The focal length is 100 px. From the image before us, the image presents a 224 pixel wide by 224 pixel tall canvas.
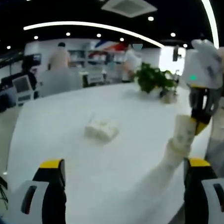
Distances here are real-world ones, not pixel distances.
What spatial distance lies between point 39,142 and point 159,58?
256.29 inches

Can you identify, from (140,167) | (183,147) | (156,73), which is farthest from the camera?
(156,73)

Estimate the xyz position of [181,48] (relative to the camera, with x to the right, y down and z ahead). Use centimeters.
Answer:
(351.3, -344.6, 386.2)

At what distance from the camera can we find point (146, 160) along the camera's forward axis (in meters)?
0.303

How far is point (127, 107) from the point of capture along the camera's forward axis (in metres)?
0.681

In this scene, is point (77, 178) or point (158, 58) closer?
point (77, 178)

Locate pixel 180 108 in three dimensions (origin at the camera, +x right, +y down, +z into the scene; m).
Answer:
(0.542, -0.031, 0.708)

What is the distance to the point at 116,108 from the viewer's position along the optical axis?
664mm

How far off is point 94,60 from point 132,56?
13.439ft

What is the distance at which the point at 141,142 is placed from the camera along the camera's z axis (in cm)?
38.1

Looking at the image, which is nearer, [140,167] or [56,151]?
[140,167]

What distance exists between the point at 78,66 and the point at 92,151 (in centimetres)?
515.4

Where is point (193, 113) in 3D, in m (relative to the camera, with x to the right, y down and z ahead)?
(0.182, 0.002, 0.185)

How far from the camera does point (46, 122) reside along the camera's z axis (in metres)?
0.489

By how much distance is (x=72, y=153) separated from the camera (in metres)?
0.323

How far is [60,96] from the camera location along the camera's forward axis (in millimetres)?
902

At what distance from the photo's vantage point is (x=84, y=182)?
0.231 meters

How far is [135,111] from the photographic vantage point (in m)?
0.640

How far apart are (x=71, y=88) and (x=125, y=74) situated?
95.6 cm

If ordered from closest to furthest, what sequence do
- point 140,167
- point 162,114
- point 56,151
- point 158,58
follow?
point 140,167, point 56,151, point 162,114, point 158,58

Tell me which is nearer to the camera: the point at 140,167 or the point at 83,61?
the point at 140,167

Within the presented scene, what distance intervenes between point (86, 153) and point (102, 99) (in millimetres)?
537

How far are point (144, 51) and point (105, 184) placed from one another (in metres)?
7.172
